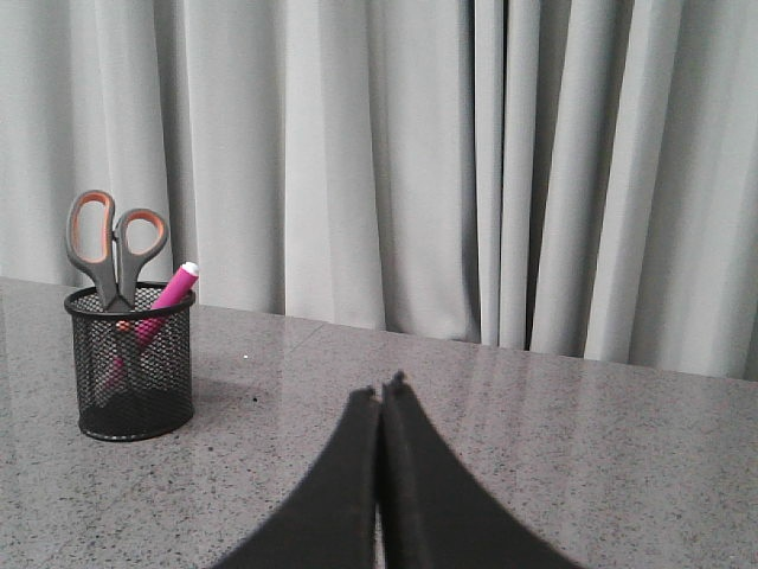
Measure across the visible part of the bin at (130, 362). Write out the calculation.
Real size ~ 9.6 cm
Opposite edges: (130, 312), (143, 439)
Apparent size = sqrt((143 - 130)**2 + (439 - 312)**2) = 128 px
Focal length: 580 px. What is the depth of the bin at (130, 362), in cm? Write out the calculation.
Depth = focal length * real size / apparent size = 580 * 9.6 / 128 = 43.5 cm
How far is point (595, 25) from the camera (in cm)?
58.0
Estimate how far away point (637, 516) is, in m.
0.368
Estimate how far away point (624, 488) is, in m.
0.397
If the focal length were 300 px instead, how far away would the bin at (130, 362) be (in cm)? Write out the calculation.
Depth = focal length * real size / apparent size = 300 * 9.6 / 128 = 22.5 cm
